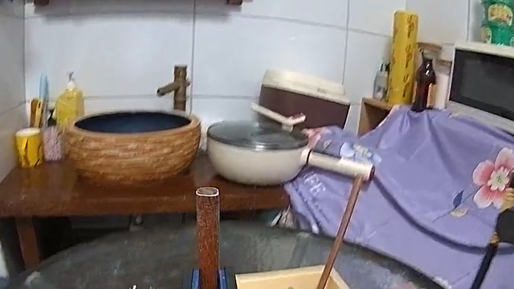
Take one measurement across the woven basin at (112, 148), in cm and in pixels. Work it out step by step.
True size: about 35.0 cm
Edges: (65, 148), (197, 148)
Apparent size = 197 - 65 = 132 px
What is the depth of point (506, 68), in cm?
76.7
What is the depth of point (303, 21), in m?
1.255
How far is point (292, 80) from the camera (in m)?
1.108
